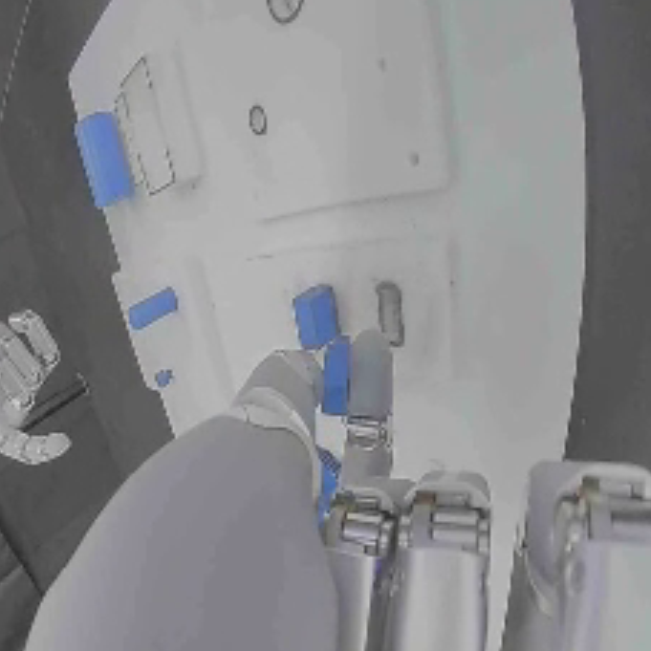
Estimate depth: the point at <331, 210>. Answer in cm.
Approximately 19.1 centimeters.
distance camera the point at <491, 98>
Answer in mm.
Approximately 131 millimeters.
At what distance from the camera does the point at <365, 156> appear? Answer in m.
Approximately 0.162 meters.
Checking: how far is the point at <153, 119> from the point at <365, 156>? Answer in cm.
Approximately 14.9 centimeters.
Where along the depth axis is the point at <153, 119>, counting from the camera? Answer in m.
Approximately 0.227 meters.
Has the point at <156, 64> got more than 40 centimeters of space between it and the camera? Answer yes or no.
No.
